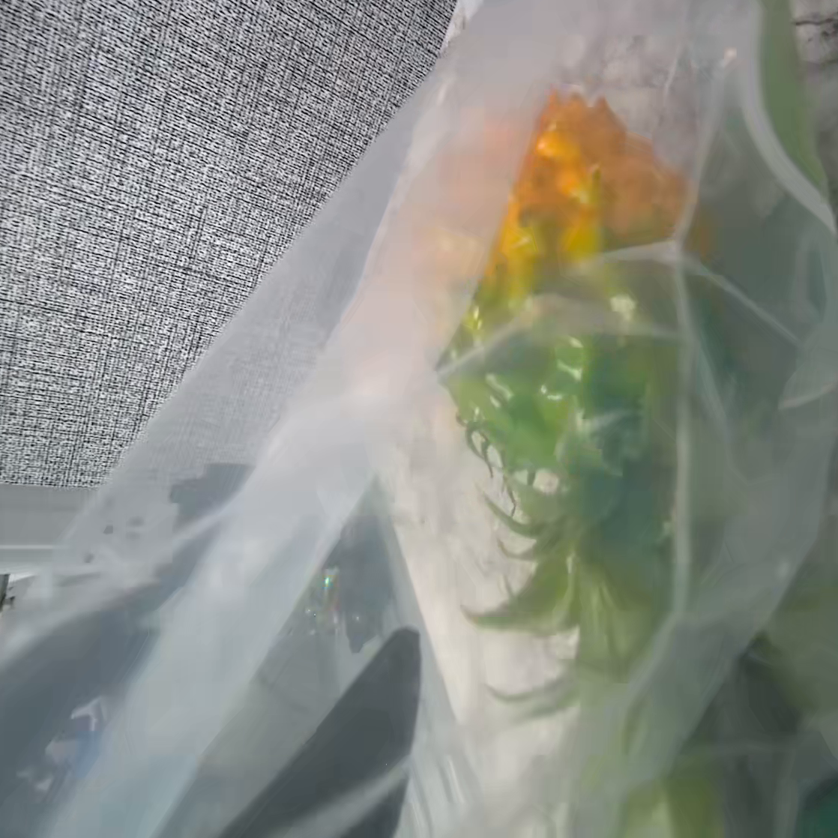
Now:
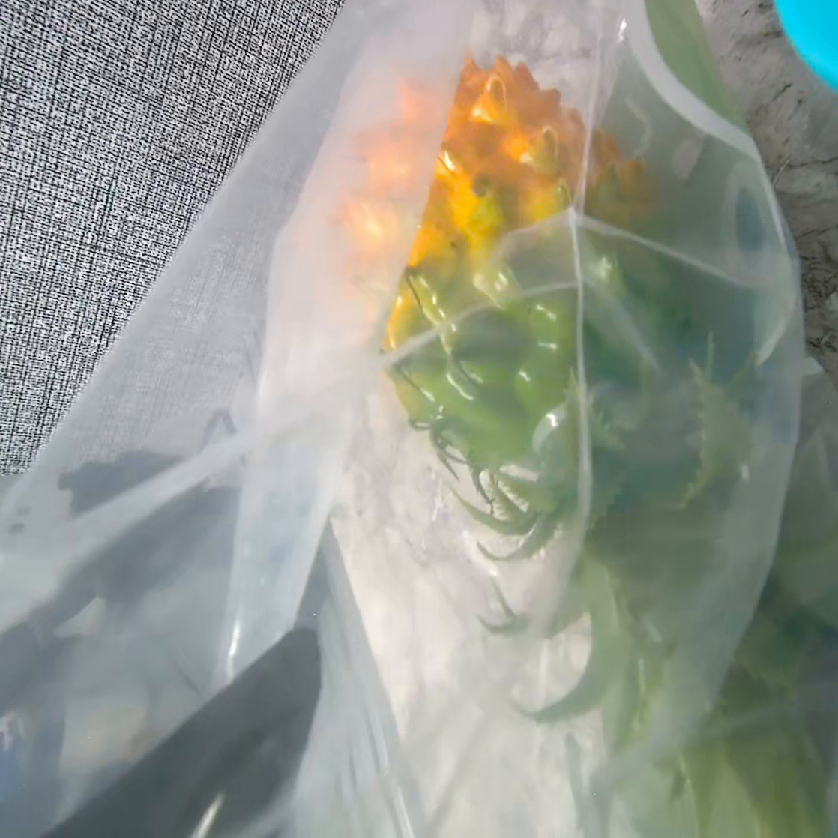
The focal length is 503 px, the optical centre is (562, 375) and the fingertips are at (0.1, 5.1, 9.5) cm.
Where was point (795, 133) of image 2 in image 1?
out of view
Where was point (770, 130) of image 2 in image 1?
[836, 156]
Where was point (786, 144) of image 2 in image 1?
out of view
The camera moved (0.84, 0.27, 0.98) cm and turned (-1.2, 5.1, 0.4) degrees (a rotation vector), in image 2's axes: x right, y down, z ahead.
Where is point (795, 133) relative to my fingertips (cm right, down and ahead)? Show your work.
Match in image 1: out of view, so can't triangulate
Estimated depth ≈ 18.0 cm
Right of the camera ≈ 8.4 cm
Down from the camera ≈ -8.1 cm
From the fingertips = (right, down, depth) − fingertips = (8.4, -8.1, 18.0) − (0.1, 5.1, 9.5) = (8.3, -13.2, 8.5) cm
Would the fingertips close on that exact spot? no
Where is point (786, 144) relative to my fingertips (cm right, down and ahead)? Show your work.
Match in image 1: out of view, so can't triangulate
Estimated depth ≈ 18.1 cm
Right of the camera ≈ 8.1 cm
Down from the camera ≈ -7.8 cm
From the fingertips = (right, down, depth) − fingertips = (8.1, -7.8, 18.1) − (0.1, 5.1, 9.5) = (8.0, -12.9, 8.6) cm
Would the fingertips close on that exact spot? no
